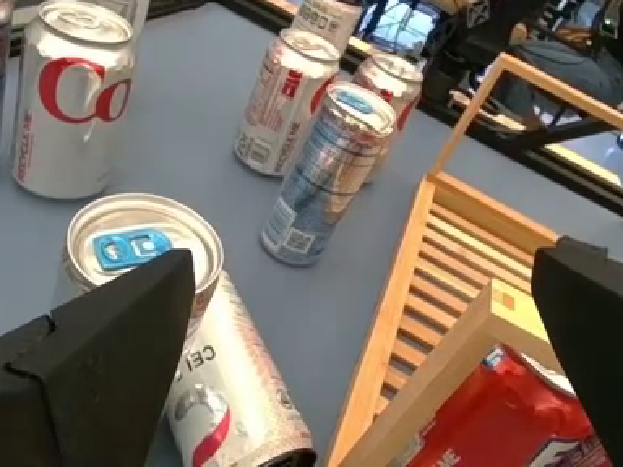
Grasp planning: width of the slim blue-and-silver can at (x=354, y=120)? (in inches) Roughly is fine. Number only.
2
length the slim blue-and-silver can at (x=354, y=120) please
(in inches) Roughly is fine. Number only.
5
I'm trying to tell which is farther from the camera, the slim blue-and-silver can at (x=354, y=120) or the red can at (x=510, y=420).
slim blue-and-silver can
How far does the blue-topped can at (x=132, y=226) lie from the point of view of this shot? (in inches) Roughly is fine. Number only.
7
